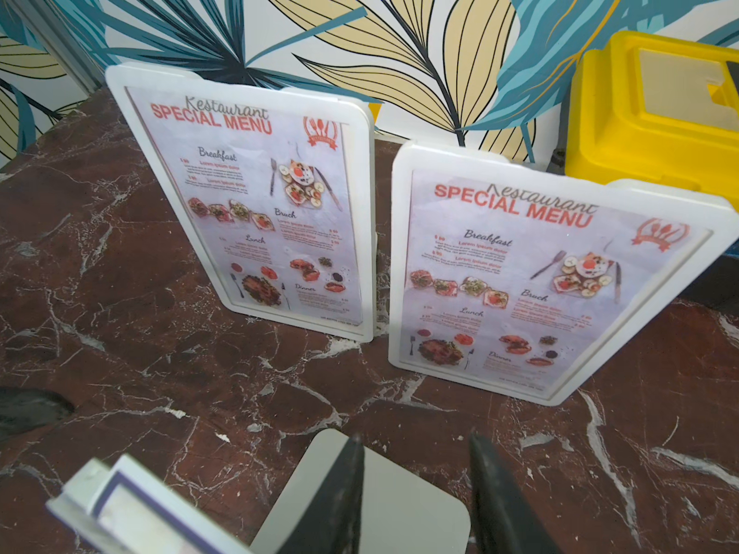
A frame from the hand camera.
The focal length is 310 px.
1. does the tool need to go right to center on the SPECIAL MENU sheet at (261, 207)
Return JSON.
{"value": false}
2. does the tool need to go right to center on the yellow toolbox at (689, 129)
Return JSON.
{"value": true}
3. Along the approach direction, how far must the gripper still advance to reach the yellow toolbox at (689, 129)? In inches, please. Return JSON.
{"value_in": 7.4}
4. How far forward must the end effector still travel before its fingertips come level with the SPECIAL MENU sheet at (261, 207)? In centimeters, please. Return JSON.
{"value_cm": 16.9}
